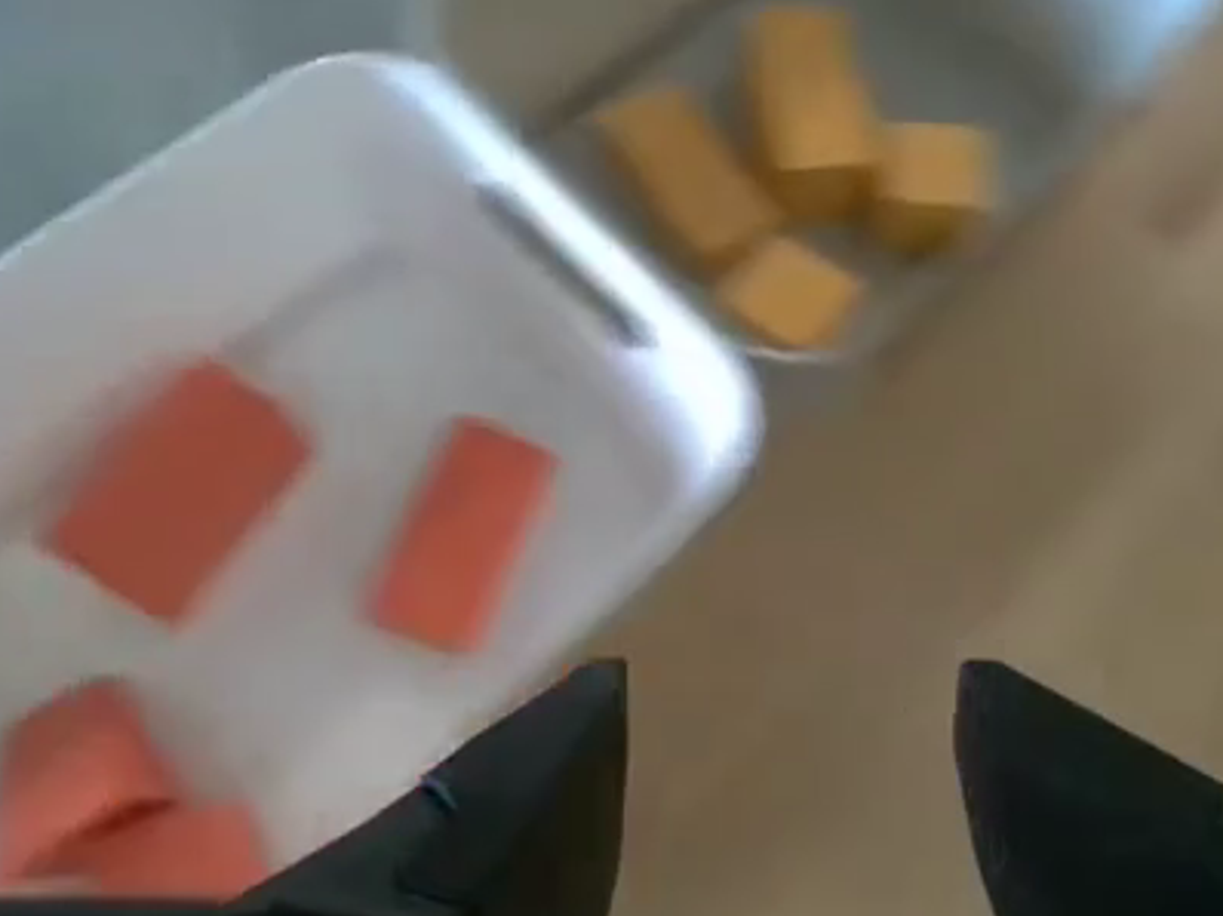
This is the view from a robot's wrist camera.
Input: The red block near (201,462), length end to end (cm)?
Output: Best guess, 6.1 cm.
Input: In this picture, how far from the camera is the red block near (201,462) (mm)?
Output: Approximately 258 mm.
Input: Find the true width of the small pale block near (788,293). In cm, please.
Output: About 3.3 cm across.
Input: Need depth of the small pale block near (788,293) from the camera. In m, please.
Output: 0.282 m or so.
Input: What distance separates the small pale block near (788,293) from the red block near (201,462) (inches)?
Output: Estimated: 6.4 in.
